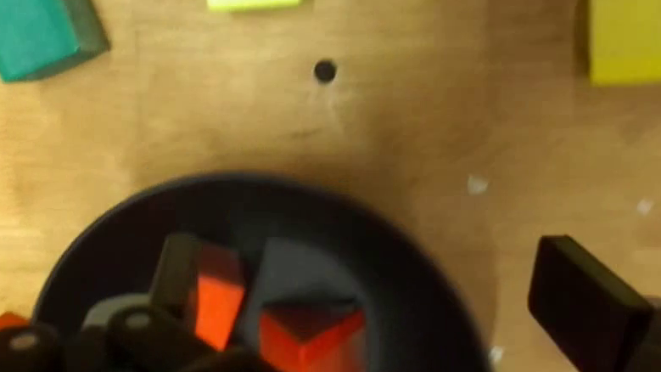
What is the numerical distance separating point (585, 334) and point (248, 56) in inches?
6.65

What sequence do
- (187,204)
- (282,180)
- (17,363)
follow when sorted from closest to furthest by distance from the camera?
(17,363) < (282,180) < (187,204)

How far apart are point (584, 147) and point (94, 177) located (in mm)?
205

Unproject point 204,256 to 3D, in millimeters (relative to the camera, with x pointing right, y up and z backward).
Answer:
(-52, -29, -250)

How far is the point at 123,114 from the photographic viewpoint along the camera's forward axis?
0.266 meters

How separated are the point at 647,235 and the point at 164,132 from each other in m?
0.200

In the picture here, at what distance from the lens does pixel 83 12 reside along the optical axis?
0.245 meters

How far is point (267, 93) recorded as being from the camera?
0.850ft

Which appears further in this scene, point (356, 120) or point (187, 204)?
point (356, 120)

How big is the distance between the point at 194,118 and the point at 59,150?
6.6 cm

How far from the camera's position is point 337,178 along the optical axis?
264 mm

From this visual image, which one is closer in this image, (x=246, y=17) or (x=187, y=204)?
(x=187, y=204)

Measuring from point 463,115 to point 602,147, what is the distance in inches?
2.09

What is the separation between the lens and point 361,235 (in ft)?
0.774

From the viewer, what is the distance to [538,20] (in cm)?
24.6

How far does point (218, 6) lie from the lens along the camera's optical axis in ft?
0.742

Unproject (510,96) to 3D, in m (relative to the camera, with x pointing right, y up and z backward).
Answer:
(0.069, 0.035, -0.253)

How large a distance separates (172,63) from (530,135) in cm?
14.8

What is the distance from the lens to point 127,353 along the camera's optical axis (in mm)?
101

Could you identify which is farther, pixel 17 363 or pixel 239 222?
pixel 239 222

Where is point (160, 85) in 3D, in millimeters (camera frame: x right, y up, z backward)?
(-73, 43, -262)

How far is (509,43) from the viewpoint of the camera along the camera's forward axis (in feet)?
0.816

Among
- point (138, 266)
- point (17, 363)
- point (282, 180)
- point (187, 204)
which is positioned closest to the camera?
point (17, 363)
